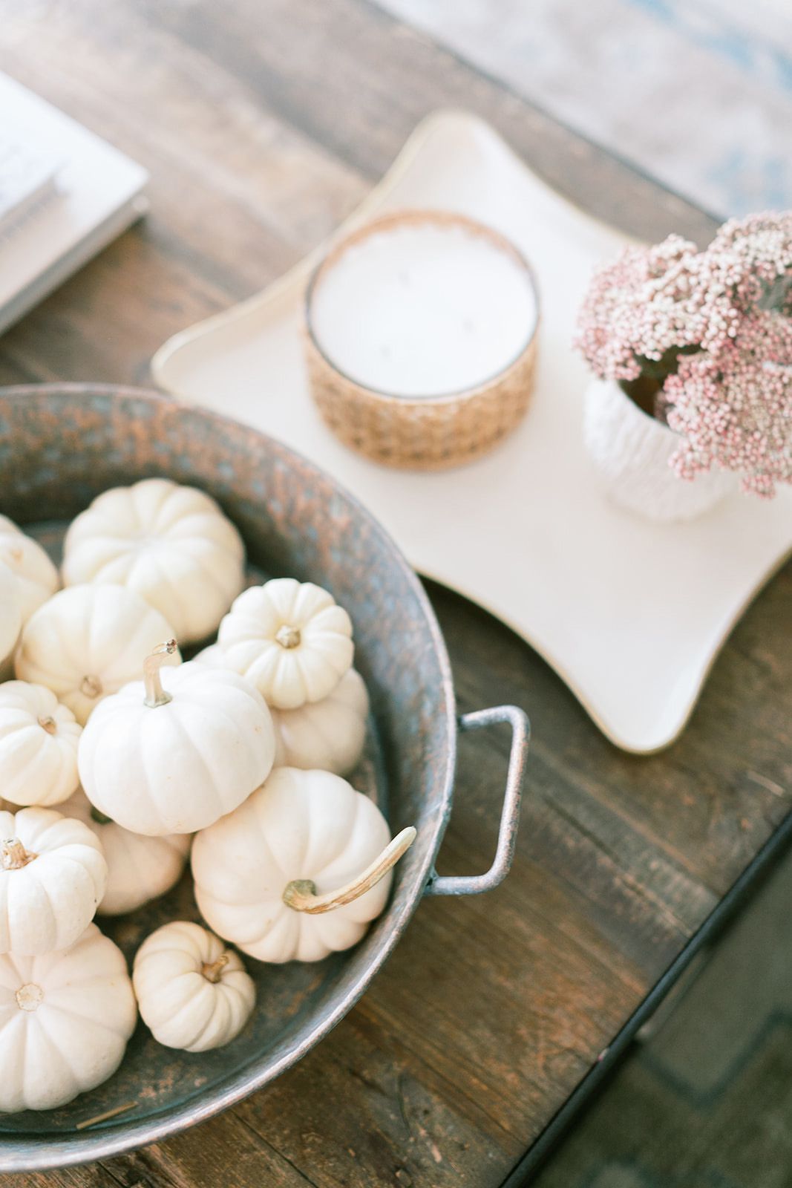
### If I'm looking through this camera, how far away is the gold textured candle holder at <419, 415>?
I'd say 64.0 centimeters.

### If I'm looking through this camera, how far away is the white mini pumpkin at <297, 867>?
I'd say 54.6 centimeters.

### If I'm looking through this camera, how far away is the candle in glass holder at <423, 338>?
I'd say 65.7 centimeters.

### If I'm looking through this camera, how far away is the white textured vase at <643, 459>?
I'd say 63.0 centimeters.

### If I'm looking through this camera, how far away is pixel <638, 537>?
I'd say 68.1 centimeters.

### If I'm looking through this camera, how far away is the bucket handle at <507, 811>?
I'd say 52.5 centimeters.

